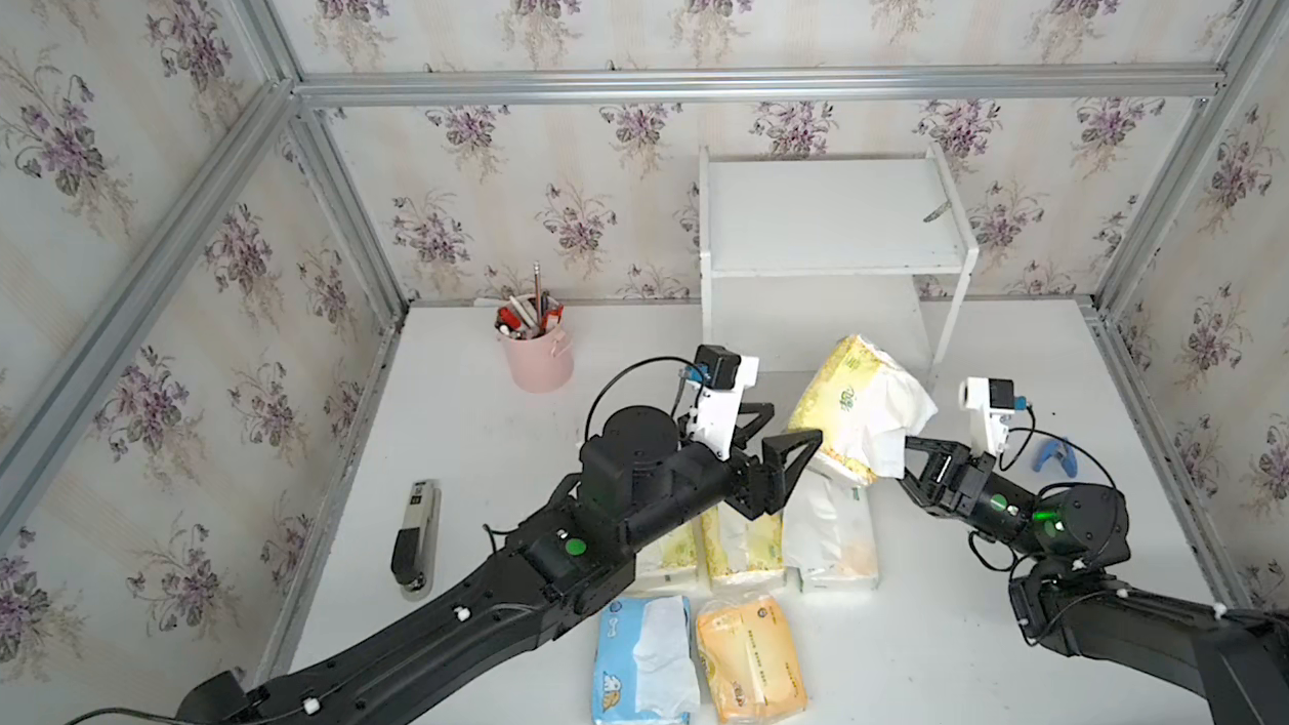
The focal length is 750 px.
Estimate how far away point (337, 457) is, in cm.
107.8
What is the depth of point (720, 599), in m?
0.877
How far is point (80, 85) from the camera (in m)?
0.668
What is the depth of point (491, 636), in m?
0.493
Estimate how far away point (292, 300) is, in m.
0.998
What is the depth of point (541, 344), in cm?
104.3
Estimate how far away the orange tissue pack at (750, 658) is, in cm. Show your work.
Physical size ≈ 14.1 cm
Endpoints: (733, 594), (767, 723)
Size in pixels = √((767 − 733)² + (723 − 594)²) = 133 px
Depth = focal length × physical size / size in pixels = 750 × 14.1 / 133 = 79.5 cm
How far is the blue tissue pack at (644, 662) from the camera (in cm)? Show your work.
Physical size ≈ 11.4 cm
Endpoints: (591, 662), (696, 662)
Size in pixels = 696 − 591 = 105 px
Depth = focal length × physical size / size in pixels = 750 × 11.4 / 105 = 81.4 cm
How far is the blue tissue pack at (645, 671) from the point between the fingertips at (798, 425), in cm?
32.2
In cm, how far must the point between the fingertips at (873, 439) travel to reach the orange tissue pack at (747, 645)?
29.1
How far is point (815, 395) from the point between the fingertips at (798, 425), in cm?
3.2
